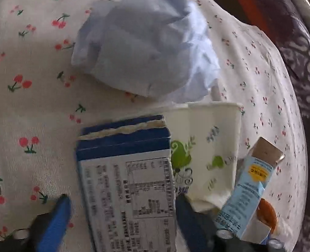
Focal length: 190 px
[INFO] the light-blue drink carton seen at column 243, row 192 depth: 13.2 cm
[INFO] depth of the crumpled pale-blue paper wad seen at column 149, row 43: 8.4 cm
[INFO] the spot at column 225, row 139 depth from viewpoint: 14.5 cm
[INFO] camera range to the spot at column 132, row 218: 10.1 cm
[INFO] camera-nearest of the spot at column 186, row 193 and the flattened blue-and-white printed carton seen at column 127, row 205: the flattened blue-and-white printed carton seen at column 127, row 205
